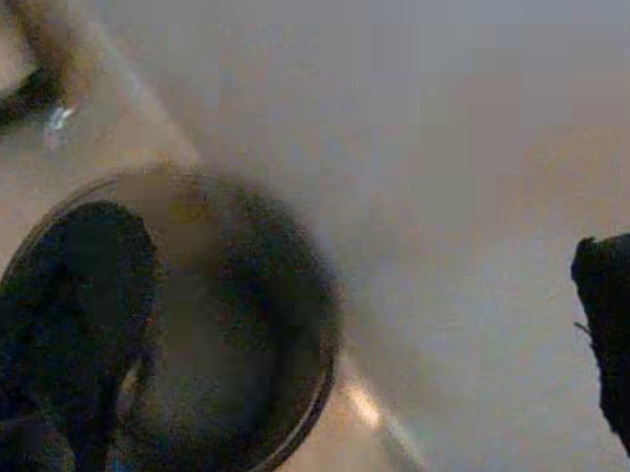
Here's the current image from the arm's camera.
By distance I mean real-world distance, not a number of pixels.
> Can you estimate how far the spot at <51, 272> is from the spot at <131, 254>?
around 1.8 cm
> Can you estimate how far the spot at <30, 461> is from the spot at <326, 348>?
around 47.4 cm
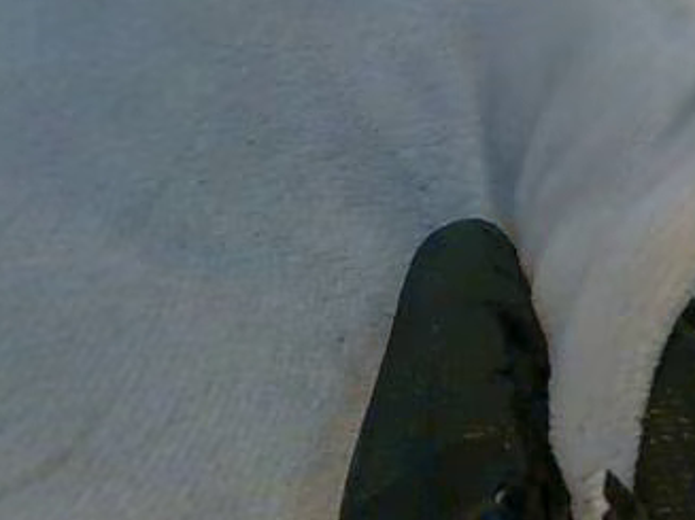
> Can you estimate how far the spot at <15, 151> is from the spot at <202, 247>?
around 2.5 cm
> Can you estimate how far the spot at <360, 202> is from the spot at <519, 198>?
around 2.0 cm
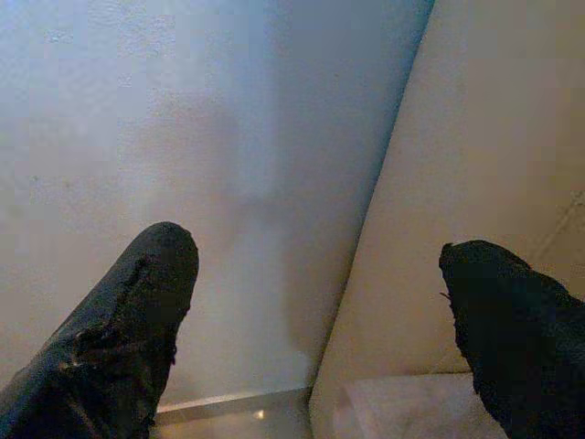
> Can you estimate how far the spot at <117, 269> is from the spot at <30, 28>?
around 19.4 cm
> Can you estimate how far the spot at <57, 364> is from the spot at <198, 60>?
around 20.6 cm
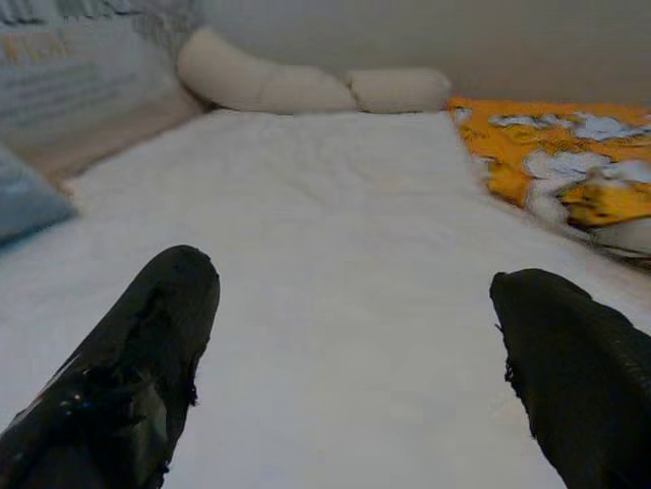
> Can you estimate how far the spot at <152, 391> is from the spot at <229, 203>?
around 57.7 cm
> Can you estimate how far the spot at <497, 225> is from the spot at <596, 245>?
around 11.0 cm
